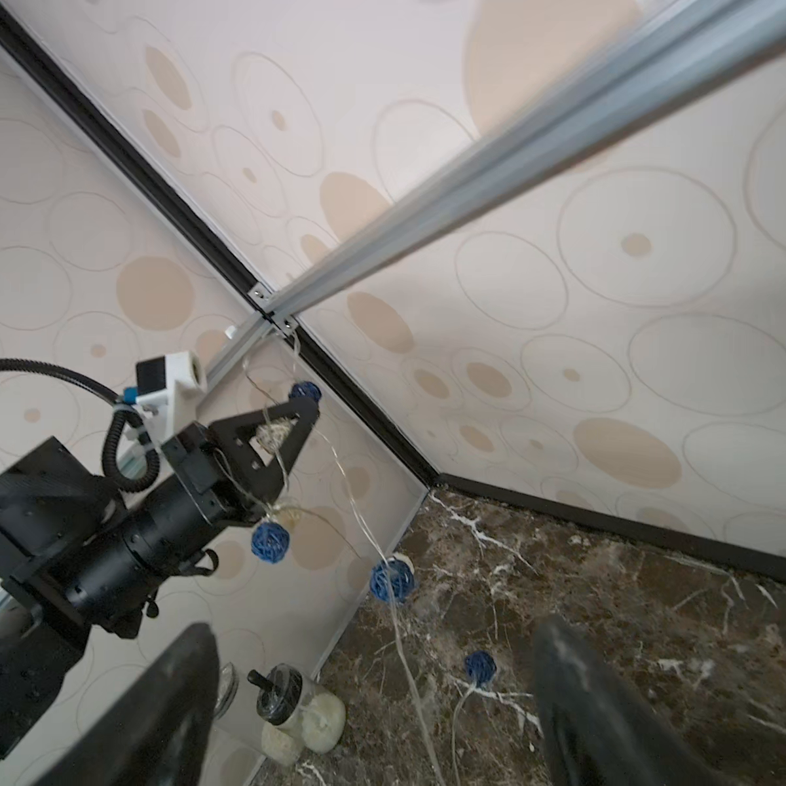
[request] Left/right offset of the blue ball at (269,542) with respect to the end effector? No need to be exact. Tell me briefly.
[reply] Should be 8 cm to the left.
[request] The blue ball at (269,542) — how far ahead of the fingertips along the approach axis? No need to be exact. Tell me briefly.
[reply] Roughly 19 cm ahead of the tips.
